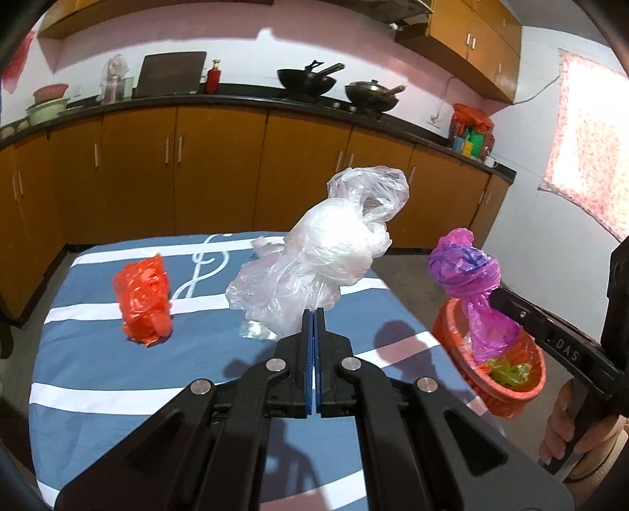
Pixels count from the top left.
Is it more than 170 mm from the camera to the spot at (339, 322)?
yes
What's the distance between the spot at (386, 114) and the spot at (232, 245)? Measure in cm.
About 157.0 cm apart.
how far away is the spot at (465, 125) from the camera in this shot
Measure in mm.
It's 1473 mm away.
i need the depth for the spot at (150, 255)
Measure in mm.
326 mm.
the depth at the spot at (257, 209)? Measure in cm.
I'd say 105.0 cm.
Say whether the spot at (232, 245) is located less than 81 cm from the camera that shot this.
yes
